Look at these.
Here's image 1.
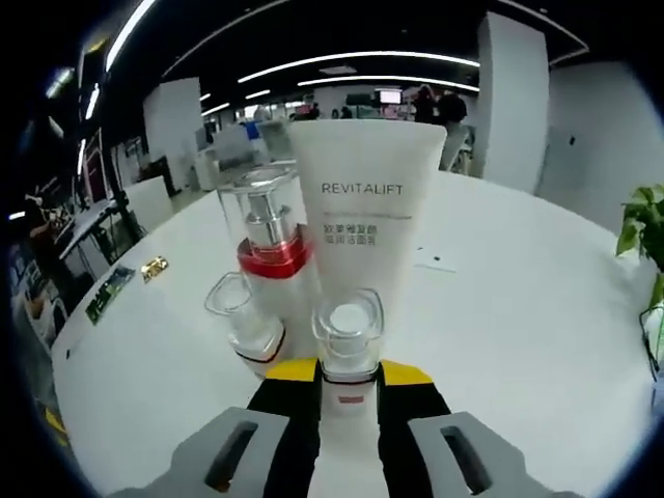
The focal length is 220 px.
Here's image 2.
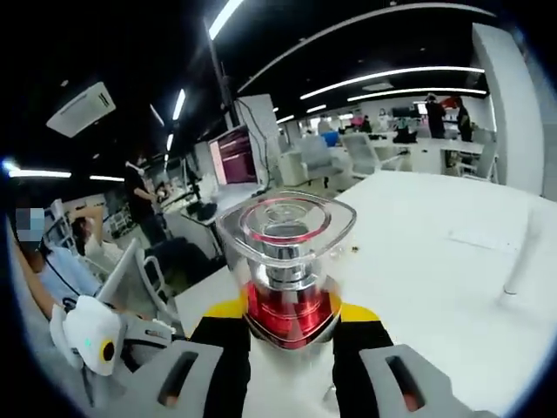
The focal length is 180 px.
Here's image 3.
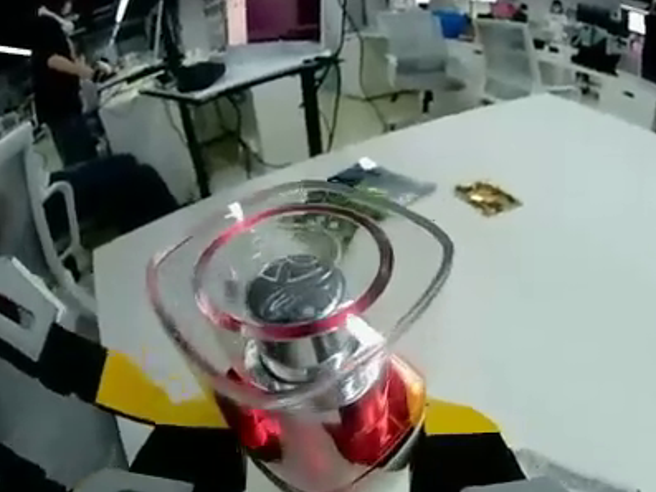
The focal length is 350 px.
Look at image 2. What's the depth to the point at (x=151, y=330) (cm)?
Around 13.2 centimeters
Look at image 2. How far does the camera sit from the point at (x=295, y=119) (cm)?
Around 495.0 centimeters
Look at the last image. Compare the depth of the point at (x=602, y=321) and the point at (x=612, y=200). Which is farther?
The point at (x=612, y=200)
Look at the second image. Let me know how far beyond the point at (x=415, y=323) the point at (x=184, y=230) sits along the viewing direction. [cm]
Around 129.5 centimeters
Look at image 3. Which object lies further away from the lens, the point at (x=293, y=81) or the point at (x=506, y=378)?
The point at (x=293, y=81)
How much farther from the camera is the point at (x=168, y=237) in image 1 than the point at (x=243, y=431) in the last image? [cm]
32.1 centimeters
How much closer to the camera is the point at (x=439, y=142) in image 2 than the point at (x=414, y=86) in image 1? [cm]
173.1 centimeters
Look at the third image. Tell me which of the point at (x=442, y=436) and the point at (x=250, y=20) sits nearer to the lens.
The point at (x=442, y=436)
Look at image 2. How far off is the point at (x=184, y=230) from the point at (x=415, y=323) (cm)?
Around 174.8 centimeters
